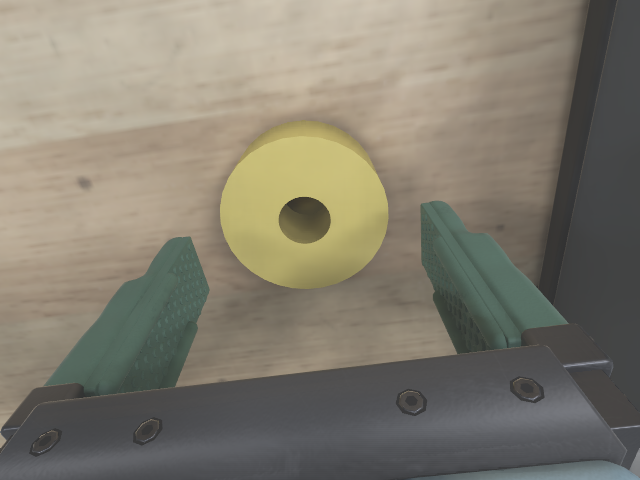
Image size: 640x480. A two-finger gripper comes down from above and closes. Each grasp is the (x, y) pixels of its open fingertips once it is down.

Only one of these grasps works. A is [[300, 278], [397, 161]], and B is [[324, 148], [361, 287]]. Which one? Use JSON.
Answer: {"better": "A", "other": "finger_hits_object"}

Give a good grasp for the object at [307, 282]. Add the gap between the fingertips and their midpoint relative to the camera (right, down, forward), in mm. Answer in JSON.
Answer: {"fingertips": [[220, 180], [390, 193]], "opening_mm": 90, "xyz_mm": [-7, -28, 194]}

